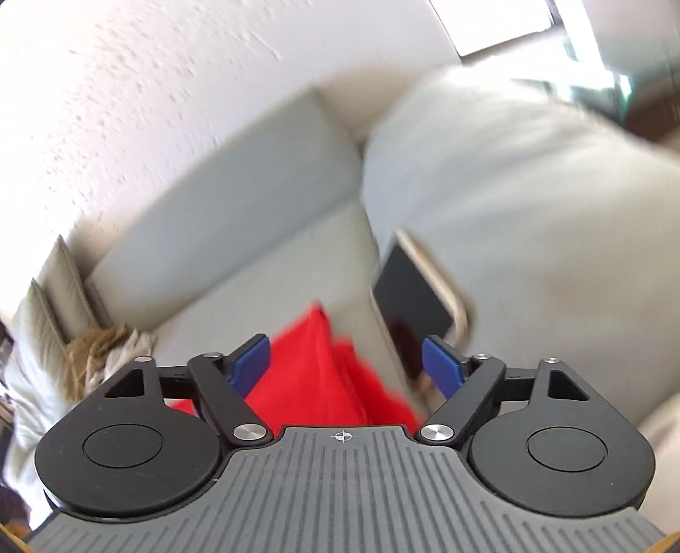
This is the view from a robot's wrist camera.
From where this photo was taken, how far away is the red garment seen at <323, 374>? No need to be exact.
about 0.25 m
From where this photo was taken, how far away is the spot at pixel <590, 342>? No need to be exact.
about 0.12 m
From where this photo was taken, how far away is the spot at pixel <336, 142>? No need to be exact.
about 0.58 m
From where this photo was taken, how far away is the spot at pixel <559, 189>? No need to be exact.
about 0.19 m
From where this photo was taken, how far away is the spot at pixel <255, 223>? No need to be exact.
about 0.63 m
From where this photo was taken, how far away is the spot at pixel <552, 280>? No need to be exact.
about 0.16 m
